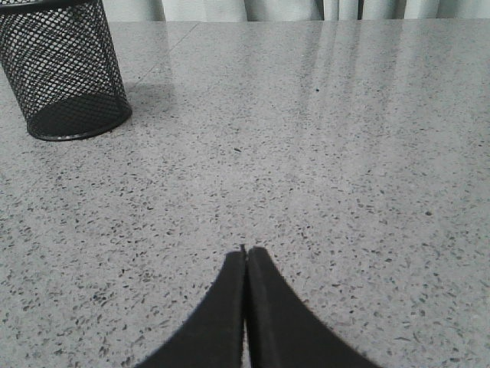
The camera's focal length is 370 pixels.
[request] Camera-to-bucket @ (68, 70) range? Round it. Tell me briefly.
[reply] 26cm or so.
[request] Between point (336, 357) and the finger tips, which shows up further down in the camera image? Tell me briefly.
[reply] In the camera image, point (336, 357) appears further down.
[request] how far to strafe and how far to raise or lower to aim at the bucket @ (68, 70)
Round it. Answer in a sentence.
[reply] Shift 12cm left and 5cm up.
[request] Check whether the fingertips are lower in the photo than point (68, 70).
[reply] Yes.
